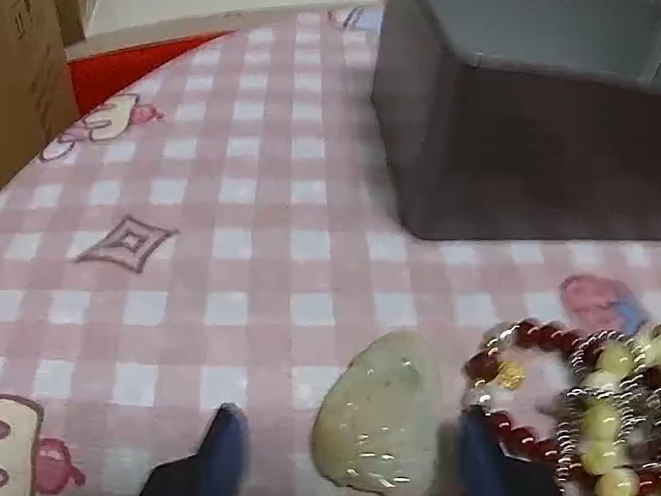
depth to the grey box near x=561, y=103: 12.8 cm
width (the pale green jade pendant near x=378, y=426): 3.1 cm
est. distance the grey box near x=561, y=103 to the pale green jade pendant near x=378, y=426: 9.7 cm
